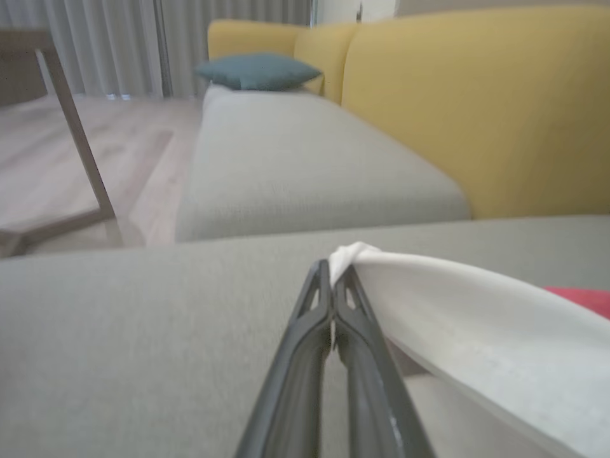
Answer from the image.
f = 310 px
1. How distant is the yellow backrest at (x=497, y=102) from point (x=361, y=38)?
About 87.1 cm.
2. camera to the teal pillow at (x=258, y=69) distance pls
Maybe 150.5 cm.
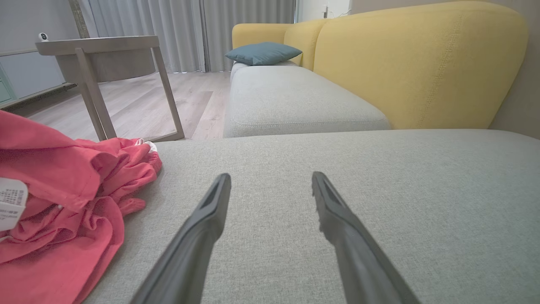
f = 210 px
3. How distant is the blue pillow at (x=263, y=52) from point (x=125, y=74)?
About 106.4 cm.
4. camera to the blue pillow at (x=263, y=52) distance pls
Maybe 160.0 cm.
